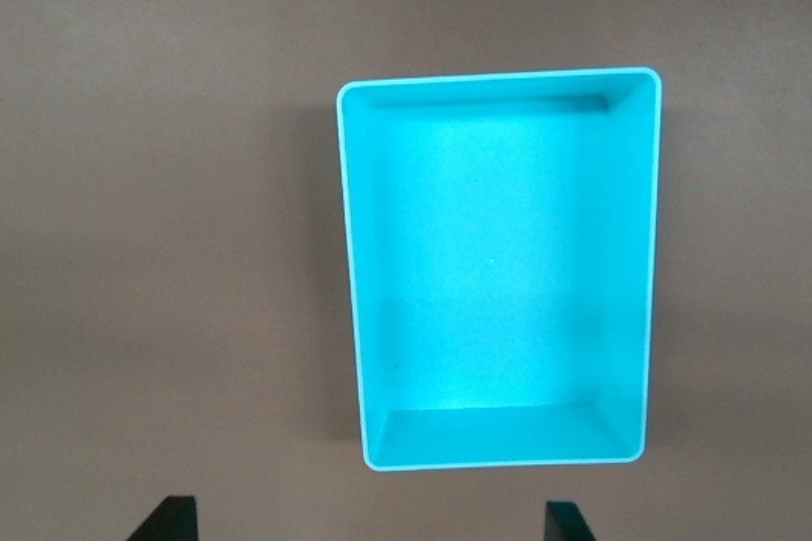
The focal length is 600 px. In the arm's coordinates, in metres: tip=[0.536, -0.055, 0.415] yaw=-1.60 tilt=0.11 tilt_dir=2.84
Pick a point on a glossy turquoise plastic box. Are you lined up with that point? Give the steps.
Glossy turquoise plastic box: at (501, 192)
Spot straight below the gripper: (412, 262)
Gap right in the picture ≈ 0.084 m
Gap up in the picture ≈ 0.066 m
Picture right, in the arm's axes = (cos(yaw), sin(yaw)) = (cos(-1.60), sin(-1.60)) = (-0.029, -1.000)
Picture up, in the arm's axes = (-sin(yaw), cos(yaw)) = (1.000, -0.029)
Move = gap right × picture right + gap up × picture up = 0.084 × (-0.029, -1.000) + 0.066 × (1.000, -0.029) = (0.064, -0.086) m
New position = tip + move = (0.536, -0.055) + (0.064, -0.086) = (0.600, -0.141) m
Length of the move = √(0.064² + (-0.086)²) = 0.107 m
Lined up (within 0.02 m)? 0.107 ≥ 0.02, so no
